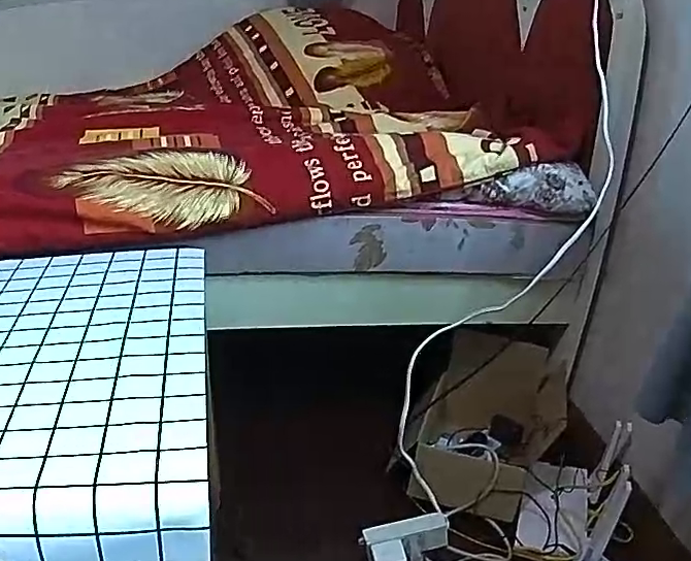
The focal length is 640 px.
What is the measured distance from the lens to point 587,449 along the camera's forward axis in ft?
3.817

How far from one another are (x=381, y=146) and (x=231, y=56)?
1.070 m

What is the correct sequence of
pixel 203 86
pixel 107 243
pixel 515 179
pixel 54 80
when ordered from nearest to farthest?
1. pixel 107 243
2. pixel 515 179
3. pixel 203 86
4. pixel 54 80

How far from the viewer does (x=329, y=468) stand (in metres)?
1.118

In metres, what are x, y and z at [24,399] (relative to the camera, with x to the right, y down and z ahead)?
(-0.289, 0.100, 0.510)

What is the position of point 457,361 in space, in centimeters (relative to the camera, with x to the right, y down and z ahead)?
(21.9, 15.4, 121.6)

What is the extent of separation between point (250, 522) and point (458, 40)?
4.471ft

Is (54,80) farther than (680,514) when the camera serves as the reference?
Yes

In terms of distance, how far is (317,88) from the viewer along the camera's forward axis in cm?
163.4

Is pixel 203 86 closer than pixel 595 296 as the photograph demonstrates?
No

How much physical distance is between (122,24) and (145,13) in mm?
94

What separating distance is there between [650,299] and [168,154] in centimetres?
83.9

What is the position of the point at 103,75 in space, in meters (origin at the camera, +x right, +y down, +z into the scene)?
(-0.865, -0.784, 2.135)

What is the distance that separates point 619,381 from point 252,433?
28.04 inches

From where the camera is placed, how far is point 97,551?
16.07 inches

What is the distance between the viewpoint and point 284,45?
1.734 meters

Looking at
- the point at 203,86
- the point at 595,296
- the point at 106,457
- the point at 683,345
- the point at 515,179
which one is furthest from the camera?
the point at 203,86

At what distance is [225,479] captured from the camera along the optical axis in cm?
106.8

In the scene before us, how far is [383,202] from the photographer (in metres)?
0.996

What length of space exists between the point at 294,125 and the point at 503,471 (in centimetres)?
80.6

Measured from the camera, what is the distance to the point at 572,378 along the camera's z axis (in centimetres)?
124.3

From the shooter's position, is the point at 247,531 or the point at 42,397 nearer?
the point at 42,397

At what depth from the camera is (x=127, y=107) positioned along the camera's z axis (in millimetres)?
1492
